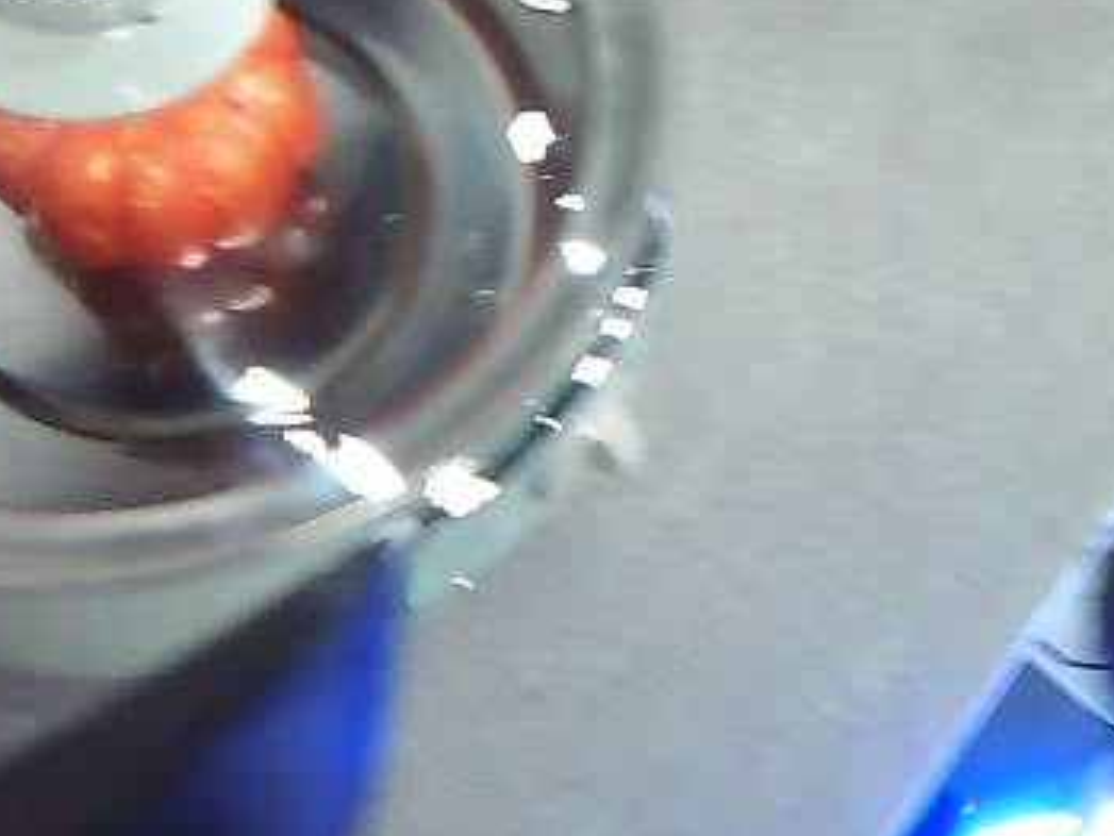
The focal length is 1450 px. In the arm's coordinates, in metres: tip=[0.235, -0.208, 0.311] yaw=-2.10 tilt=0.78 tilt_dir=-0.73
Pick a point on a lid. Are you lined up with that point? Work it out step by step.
Lid: pixel (435, 1)
Spot straight below the gripper: (544, 803)
Gap right in the picture ~ -0.047 m
Gap up in the picture ~ 0.219 m
Picture right, in the arm's axes = (cos(yaw), sin(yaw)) = (cos(-2.10), sin(-2.10)) = (-0.505, -0.863)
Picture up, in the arm's axes = (-sin(yaw), cos(yaw)) = (0.863, -0.505)
Move = gap right * picture right + gap up * picture up = -0.047 * (-0.505, -0.863) + 0.219 * (0.863, -0.505) = (0.213, -0.070) m
Goal = tip + move = (0.235, -0.208) + (0.213, -0.070) = (0.448, -0.278) m
Length of the move = sqrt(0.213**2 + (-0.070)**2) = 0.224 m
Lined up (within 0.02 m)? 0.224 >= 0.02, so no
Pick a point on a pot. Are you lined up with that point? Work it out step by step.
Pot: pixel (23, 604)
Spot straight below the gripper: (544, 803)
Gap right in the picture ~ -0.111 m
Gap up in the picture ~ 0.029 m
Picture right, in the arm's axes = (cos(yaw), sin(yaw)) = (cos(-2.10), sin(-2.10)) = (-0.505, -0.863)
Picture up, in the arm's axes = (-sin(yaw), cos(yaw)) = (0.863, -0.505)
Move = gap right * picture right + gap up * picture up = -0.111 * (-0.505, -0.863) + 0.029 * (0.863, -0.505) = (0.081, 0.081) m
Goal = tip + move = (0.235, -0.208) + (0.081, 0.081) = (0.316, -0.127) m
Length of the move = sqrt(0.081**2 + 0.081**2) = 0.115 m
Lined up (within 0.02 m)? 0.115 >= 0.02, so no
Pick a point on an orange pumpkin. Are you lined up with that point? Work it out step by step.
Orange pumpkin: pixel (151, 173)
Spot straight below the gripper: (544, 803)
Gap right in the picture ~ -0.107 m
Gap up in the picture ~ 0.135 m
Picture right, in the arm's axes = (cos(yaw), sin(yaw)) = (cos(-2.10), sin(-2.10)) = (-0.505, -0.863)
Picture up, in the arm's axes = (-sin(yaw), cos(yaw)) = (0.863, -0.505)
Move = gap right * picture right + gap up * picture up = -0.107 * (-0.505, -0.863) + 0.135 * (0.863, -0.505) = (0.171, 0.024) m
Goal = tip + move = (0.235, -0.208) + (0.171, 0.024) = (0.406, -0.184) m
Length of the move = sqrt(0.171**2 + 0.024**2) = 0.173 m
Lined up (within 0.02 m)? 0.173 >= 0.02, so no
